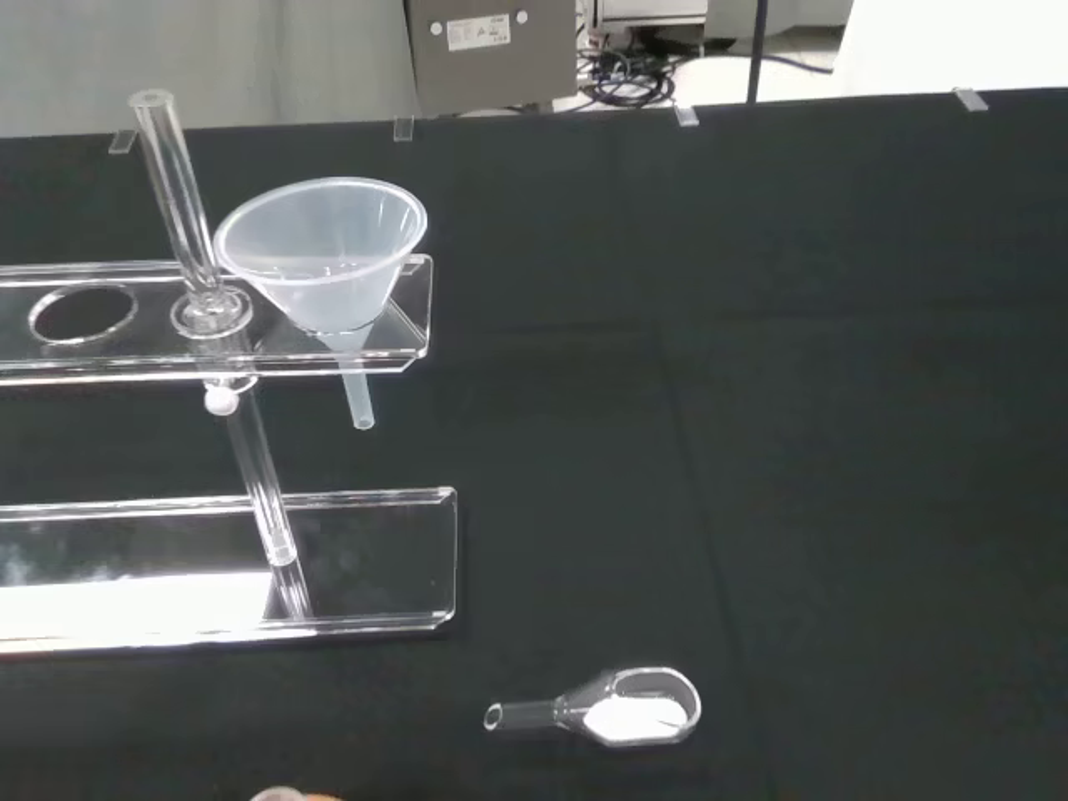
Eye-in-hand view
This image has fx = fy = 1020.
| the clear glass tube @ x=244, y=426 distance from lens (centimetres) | 51 |
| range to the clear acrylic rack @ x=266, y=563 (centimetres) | 59 |
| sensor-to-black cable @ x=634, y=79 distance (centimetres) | 212 |
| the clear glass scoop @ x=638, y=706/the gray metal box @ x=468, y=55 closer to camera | clear glass scoop |
